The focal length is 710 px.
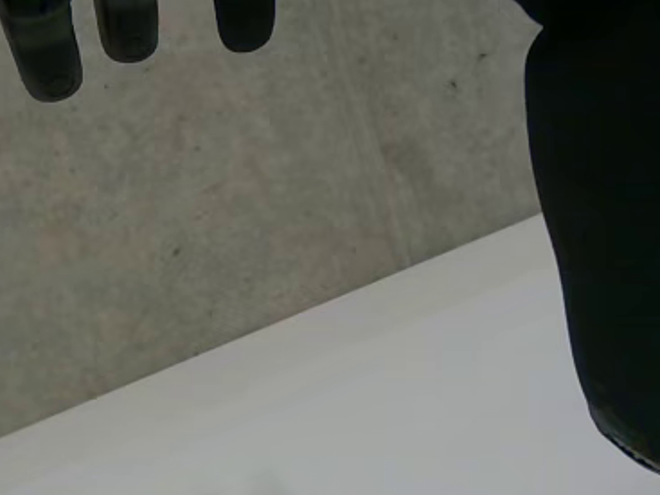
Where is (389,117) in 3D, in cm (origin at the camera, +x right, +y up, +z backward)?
(5.5, 12.2, -69.8)

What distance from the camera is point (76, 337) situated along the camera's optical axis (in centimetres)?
64.0

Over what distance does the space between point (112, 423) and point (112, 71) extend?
0.31m

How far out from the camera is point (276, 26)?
66.2 centimetres

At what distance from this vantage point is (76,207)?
2.067 feet

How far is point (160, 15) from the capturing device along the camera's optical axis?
0.63m

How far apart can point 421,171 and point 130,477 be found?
412mm

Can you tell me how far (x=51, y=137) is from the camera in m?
0.62

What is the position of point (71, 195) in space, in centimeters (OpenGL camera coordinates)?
(-23.4, 4.7, -62.8)

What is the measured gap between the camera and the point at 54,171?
0.62 metres

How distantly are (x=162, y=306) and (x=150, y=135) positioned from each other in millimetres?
158

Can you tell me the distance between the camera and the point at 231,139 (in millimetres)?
660

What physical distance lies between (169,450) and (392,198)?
347 mm

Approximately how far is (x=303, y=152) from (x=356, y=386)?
278 millimetres

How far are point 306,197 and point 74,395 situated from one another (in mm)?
290

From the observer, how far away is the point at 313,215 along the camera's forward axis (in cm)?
68.8

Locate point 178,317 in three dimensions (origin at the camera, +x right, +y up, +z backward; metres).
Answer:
(-0.145, -0.067, -0.662)

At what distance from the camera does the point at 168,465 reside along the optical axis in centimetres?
44.6
